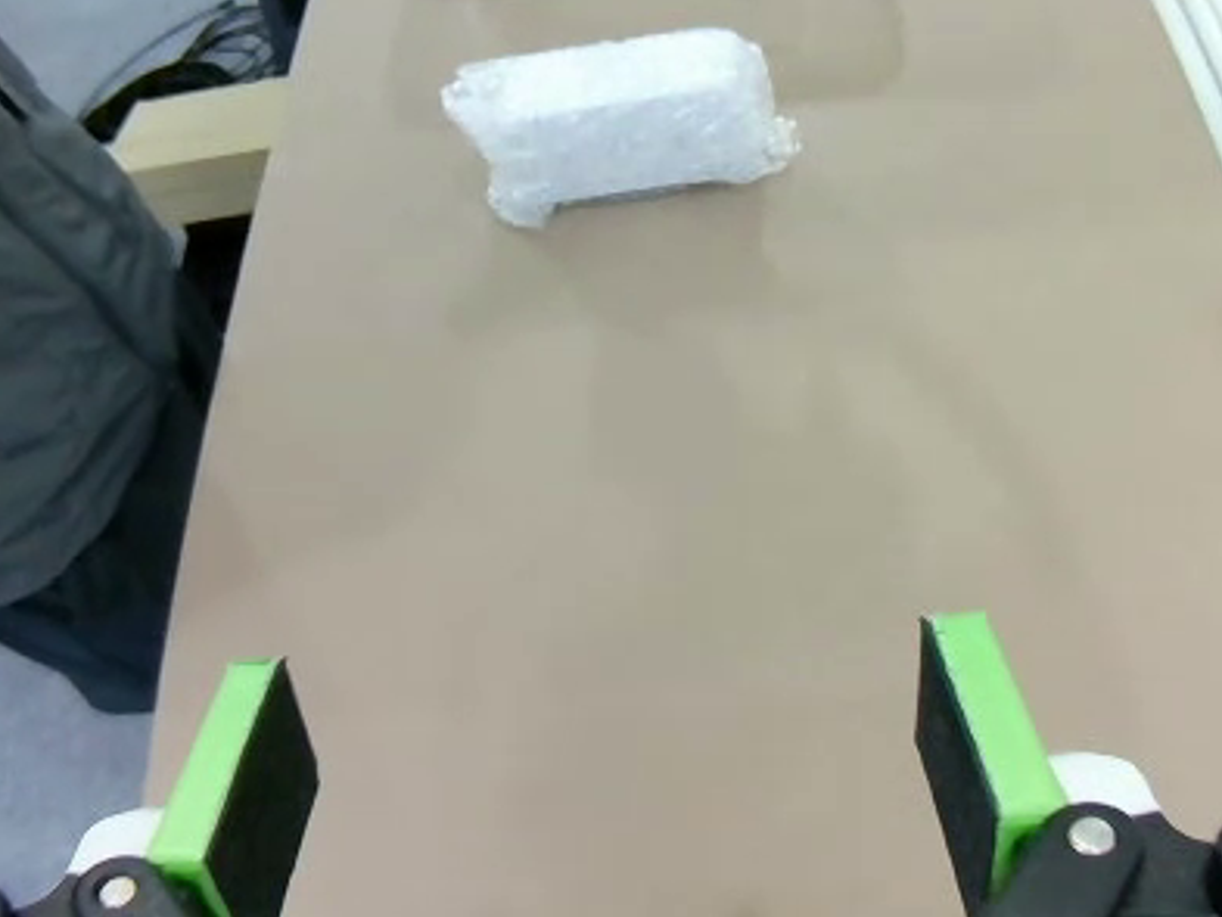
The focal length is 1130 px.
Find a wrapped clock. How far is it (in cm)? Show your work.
Pixel: (620, 116)
Edges: (477, 151), (772, 88)
Size in pixels = √((772 − 477)² + (151 − 88)²) = 302 px
Actual size ≈ 16.3 cm
Distance = focal length × actual size / size in pixels = 1130 × 16.3 / 302 = 61.0 cm
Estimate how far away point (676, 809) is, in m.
0.465
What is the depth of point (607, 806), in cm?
47.0
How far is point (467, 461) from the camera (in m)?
0.572
